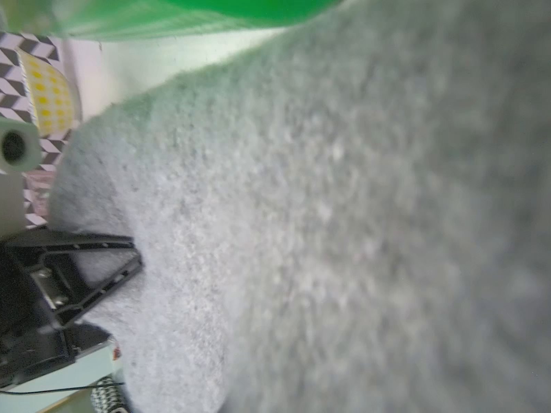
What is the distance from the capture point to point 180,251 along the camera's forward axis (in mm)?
148

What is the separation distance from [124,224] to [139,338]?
100 mm

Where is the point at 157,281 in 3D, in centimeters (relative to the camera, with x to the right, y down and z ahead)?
(-8.9, 5.3, 18.0)

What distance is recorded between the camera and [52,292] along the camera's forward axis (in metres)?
0.175

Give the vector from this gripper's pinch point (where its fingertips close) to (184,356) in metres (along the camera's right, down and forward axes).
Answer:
(-0.077, 0.052, 0.080)

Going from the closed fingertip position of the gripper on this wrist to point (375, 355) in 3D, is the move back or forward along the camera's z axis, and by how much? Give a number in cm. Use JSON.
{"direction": "back", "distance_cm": 2.3}

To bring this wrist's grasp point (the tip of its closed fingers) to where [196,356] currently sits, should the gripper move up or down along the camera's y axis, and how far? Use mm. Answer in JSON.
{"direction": "down", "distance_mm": 47}

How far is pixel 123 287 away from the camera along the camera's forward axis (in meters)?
0.199

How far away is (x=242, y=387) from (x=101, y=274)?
0.178 meters

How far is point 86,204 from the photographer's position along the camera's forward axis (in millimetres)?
191

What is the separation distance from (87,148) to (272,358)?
0.195 m

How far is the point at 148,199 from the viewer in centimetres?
15.6

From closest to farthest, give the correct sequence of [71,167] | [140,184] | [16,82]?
[140,184], [71,167], [16,82]

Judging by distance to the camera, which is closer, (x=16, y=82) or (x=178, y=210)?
(x=178, y=210)

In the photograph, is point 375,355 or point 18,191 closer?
point 375,355

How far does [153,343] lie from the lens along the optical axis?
0.199 meters

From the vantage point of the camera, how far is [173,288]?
0.167 m

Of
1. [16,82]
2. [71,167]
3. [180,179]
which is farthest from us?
[16,82]

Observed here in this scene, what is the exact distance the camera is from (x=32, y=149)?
0.181 metres

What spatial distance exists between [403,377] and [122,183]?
0.636ft

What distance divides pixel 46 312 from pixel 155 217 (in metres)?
0.110

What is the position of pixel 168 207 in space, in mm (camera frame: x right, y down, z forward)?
(-64, 0, 142)

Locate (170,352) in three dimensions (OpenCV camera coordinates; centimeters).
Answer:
(-8.2, 10.7, 18.4)

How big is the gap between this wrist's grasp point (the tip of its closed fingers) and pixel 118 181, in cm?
16.3

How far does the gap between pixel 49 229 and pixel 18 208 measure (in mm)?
23

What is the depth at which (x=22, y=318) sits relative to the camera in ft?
0.585

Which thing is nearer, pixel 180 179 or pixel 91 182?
pixel 180 179
